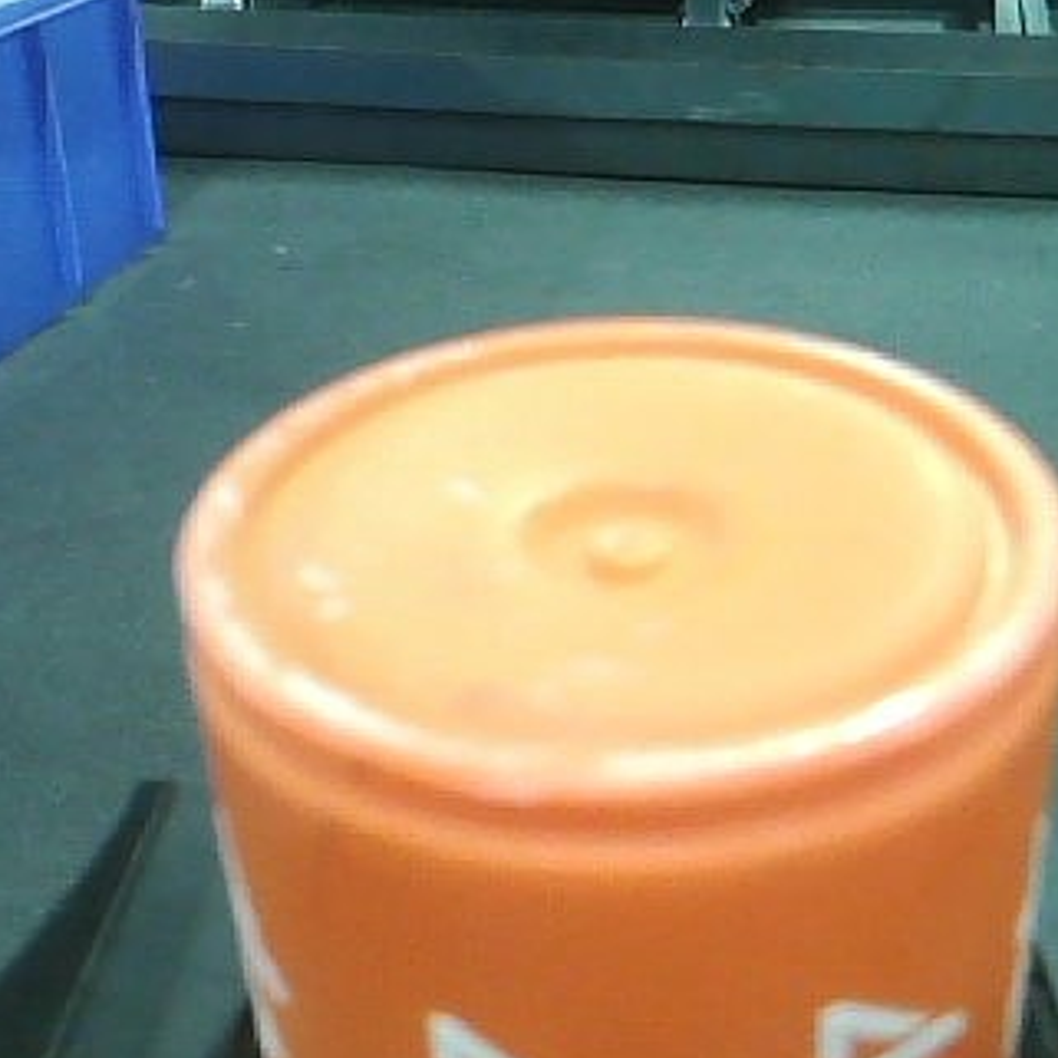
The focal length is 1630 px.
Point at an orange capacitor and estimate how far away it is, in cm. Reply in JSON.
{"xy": [627, 693], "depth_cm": 7.2}
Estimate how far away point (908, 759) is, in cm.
7.0
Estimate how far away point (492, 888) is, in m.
0.07
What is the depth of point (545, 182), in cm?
108.1
